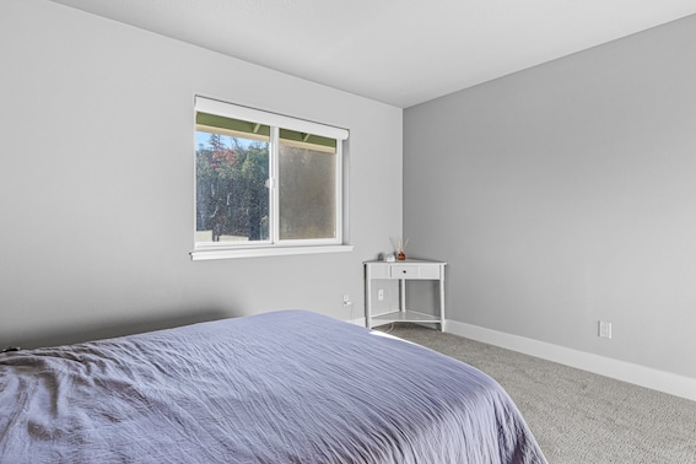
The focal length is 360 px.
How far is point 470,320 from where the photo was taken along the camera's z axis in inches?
140

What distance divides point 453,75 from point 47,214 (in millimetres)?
3220

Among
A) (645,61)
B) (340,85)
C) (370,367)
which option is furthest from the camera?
(340,85)

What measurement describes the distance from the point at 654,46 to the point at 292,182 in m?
2.91

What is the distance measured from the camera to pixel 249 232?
315 cm

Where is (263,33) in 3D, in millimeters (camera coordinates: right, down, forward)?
(-590, -1384, 2529)

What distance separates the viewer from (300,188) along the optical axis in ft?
11.5

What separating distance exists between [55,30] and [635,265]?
4.09m

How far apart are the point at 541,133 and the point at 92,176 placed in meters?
3.38

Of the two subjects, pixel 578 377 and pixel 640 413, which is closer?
pixel 640 413

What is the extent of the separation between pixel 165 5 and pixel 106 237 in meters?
1.49

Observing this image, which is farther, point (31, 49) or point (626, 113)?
point (626, 113)

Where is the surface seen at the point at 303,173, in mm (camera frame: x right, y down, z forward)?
(-430, -570, 3535)

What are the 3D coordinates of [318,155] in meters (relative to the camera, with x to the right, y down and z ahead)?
(-0.29, -0.77, 3.64)

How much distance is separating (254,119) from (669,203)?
10.2 feet

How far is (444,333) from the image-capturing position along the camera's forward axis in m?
3.71

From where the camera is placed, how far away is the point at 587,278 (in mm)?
2802

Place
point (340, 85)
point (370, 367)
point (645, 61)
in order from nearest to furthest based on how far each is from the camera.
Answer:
point (370, 367) → point (645, 61) → point (340, 85)

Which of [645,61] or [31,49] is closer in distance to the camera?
[31,49]

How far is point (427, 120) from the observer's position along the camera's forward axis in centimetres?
394

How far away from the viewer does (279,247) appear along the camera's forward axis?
3.19 meters

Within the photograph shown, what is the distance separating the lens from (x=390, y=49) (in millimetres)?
2756

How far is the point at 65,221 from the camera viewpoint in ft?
7.27
